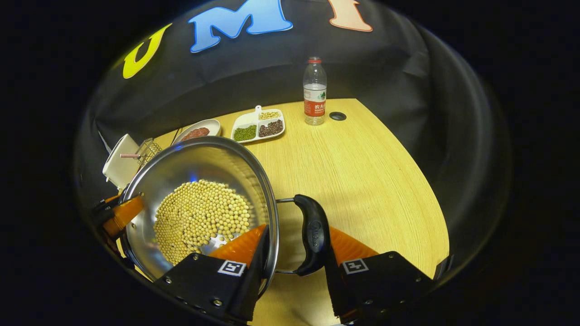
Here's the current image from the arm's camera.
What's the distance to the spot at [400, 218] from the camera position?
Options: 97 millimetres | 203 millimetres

203 millimetres

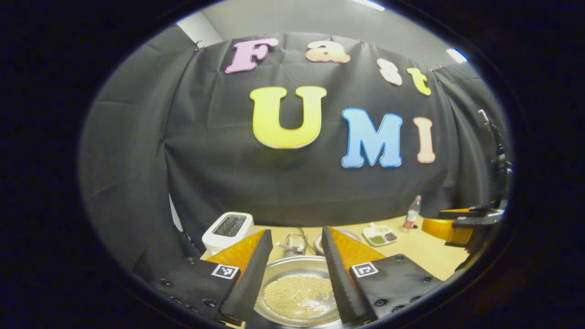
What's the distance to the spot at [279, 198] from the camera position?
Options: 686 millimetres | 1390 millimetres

686 millimetres

